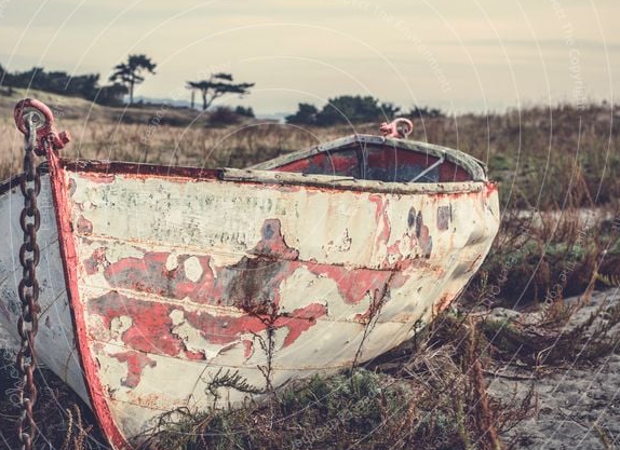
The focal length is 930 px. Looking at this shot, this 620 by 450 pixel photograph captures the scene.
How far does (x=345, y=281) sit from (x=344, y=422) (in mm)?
671

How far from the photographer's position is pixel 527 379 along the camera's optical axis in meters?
5.50

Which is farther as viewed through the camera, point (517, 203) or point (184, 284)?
point (517, 203)

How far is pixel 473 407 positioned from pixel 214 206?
1560 millimetres

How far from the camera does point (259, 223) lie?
153 inches

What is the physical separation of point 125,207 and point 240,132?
436 inches

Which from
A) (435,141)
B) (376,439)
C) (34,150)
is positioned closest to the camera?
(34,150)

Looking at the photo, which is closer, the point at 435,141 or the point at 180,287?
the point at 180,287

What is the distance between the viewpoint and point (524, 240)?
7.31 m

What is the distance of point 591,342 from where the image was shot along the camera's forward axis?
5.71m

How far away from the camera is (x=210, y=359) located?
4.08 meters

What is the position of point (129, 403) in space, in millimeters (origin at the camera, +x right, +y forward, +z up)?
(-782, 4005, -771)

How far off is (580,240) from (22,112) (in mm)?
5499

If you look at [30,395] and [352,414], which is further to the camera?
[352,414]

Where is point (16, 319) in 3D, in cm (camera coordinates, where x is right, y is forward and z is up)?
(-132, 415, -43)

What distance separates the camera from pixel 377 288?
4451mm

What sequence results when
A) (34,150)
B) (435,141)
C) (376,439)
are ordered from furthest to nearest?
(435,141) > (376,439) > (34,150)

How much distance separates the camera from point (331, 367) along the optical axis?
464cm

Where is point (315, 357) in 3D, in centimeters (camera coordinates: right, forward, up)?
(3, 446, -63)

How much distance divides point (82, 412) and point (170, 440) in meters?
0.54

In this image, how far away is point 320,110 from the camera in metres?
13.3

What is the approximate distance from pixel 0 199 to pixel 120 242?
0.55 metres

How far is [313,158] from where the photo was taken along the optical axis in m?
6.95
